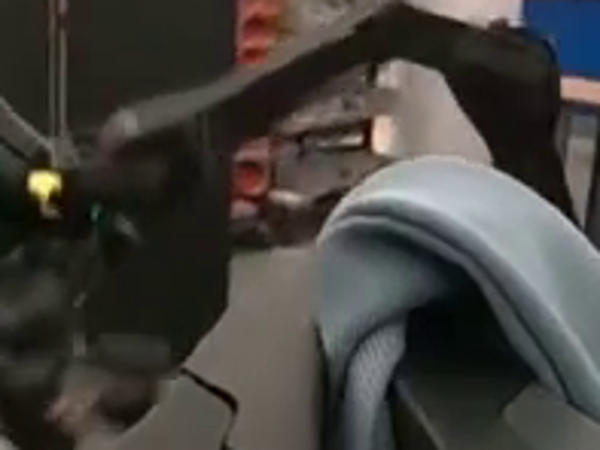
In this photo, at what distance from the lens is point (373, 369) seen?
81 millimetres

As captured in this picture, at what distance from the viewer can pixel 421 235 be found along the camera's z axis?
0.272ft

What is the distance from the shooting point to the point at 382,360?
0.082 meters

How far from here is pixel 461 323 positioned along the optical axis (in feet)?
0.285

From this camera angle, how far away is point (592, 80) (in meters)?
2.229

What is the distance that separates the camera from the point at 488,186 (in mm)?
86

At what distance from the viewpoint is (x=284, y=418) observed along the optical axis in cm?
7.1

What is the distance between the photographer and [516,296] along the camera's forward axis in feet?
0.261

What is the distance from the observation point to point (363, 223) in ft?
0.285
